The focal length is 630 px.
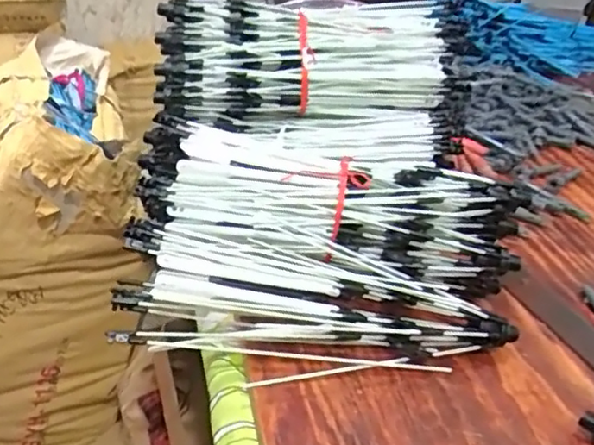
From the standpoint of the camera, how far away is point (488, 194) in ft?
1.814

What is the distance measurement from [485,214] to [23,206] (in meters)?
0.554

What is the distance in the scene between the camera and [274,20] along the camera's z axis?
27.33 inches

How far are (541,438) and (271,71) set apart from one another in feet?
1.387

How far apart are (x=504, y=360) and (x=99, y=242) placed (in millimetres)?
540

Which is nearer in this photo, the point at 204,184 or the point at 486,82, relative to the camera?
the point at 204,184

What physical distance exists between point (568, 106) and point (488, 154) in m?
0.333

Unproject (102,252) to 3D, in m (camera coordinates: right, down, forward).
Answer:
(-0.273, 0.042, 0.856)

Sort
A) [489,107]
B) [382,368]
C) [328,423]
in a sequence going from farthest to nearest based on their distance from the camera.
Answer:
[489,107] > [382,368] > [328,423]

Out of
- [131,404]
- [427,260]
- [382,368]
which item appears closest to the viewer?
[382,368]

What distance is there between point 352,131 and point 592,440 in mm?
354

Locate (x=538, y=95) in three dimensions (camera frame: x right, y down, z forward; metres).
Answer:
(0.404, -0.215, 1.119)

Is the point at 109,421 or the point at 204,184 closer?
the point at 204,184

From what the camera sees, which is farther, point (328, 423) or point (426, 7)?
point (426, 7)

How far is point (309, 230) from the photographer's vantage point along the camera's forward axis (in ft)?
1.787

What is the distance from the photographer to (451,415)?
47.8 centimetres

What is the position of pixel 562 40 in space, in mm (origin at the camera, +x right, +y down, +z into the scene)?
(608, -423, 1538)

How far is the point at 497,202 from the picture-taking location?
1.830 feet

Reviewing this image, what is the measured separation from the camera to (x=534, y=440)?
1.555ft

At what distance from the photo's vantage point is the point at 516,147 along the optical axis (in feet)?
3.125

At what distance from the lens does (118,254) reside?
0.868m

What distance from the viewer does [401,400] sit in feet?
1.586

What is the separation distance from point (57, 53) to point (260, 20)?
2.007ft
